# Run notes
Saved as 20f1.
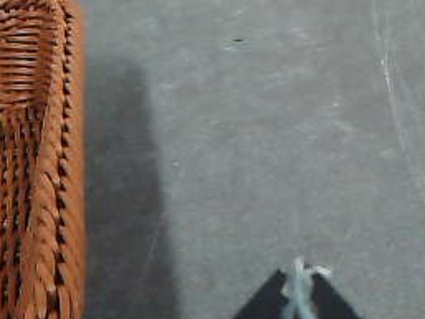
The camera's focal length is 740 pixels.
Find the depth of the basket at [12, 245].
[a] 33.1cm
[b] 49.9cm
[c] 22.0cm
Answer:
a
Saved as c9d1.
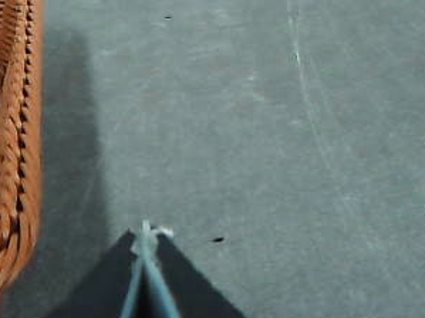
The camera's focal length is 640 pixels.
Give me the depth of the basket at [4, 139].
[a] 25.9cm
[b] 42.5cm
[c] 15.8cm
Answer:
a
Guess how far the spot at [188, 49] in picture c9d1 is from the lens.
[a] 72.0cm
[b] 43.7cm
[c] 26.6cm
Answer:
b
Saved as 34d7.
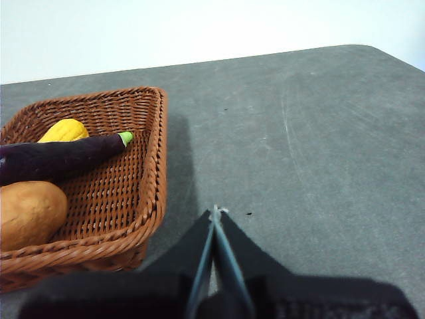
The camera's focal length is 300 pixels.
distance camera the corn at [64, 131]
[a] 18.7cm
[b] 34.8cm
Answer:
b
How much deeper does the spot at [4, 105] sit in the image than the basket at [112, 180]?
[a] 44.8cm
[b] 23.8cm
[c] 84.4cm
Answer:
b
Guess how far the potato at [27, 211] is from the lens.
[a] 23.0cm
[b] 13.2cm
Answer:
a
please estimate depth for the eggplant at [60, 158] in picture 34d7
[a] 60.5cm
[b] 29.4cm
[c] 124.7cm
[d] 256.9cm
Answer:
b
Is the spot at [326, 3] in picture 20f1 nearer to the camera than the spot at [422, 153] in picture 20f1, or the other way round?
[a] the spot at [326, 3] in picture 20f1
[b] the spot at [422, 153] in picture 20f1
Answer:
b
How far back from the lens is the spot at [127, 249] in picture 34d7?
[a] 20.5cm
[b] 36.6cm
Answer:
a
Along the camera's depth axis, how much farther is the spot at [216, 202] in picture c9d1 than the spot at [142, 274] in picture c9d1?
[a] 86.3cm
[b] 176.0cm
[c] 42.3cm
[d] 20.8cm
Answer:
d
